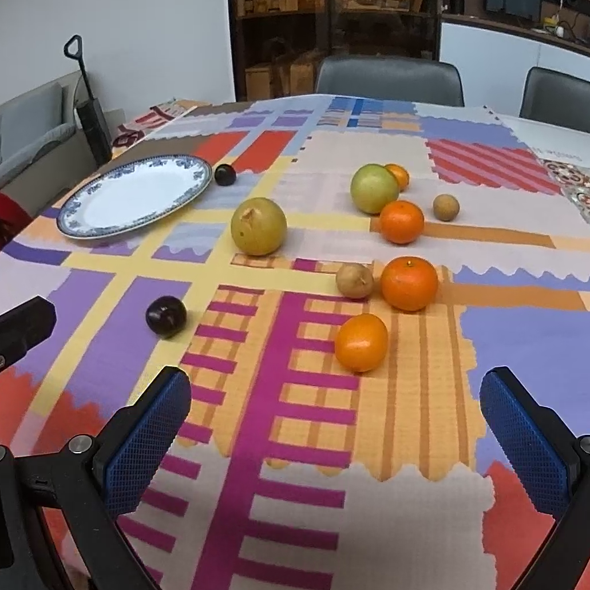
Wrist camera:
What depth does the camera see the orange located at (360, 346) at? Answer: 20.0cm
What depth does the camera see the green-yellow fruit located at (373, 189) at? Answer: 32.8cm
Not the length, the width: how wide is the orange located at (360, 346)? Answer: 3.1cm
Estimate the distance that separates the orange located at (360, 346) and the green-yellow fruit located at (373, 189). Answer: 17.6cm
